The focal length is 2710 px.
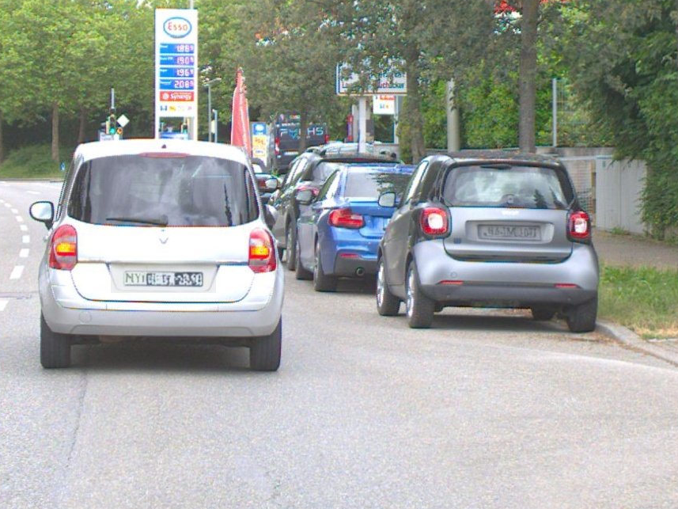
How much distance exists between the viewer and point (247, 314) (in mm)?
17496

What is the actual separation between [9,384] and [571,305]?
8036 millimetres

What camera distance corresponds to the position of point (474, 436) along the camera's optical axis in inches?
573

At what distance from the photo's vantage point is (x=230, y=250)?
17.5m

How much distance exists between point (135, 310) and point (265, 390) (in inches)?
44.8

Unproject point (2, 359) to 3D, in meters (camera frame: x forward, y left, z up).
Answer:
(19.25, 2.39, -0.74)

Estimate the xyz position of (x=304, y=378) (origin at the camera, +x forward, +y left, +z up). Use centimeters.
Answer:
(1775, 22, -81)

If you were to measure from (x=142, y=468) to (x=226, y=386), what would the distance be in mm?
4324

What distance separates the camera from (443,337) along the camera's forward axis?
22197 millimetres

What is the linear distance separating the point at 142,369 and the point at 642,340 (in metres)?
5.78

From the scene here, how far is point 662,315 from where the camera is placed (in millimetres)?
23760

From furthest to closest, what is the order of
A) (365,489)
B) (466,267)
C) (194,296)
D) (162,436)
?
1. (466,267)
2. (194,296)
3. (162,436)
4. (365,489)

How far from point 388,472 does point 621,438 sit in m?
2.30

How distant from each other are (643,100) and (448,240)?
18559 mm

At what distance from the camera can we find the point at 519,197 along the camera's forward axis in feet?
76.7

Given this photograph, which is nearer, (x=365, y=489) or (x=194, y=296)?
(x=365, y=489)

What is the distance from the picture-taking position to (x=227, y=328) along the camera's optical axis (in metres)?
17.5

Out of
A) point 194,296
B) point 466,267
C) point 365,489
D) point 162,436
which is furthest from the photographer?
point 466,267

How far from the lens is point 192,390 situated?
54.5ft

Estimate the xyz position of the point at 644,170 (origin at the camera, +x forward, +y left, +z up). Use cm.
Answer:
(4428, -497, 136)

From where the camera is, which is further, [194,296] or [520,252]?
[520,252]

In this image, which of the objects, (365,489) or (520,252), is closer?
(365,489)

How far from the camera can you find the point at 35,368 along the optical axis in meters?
18.3
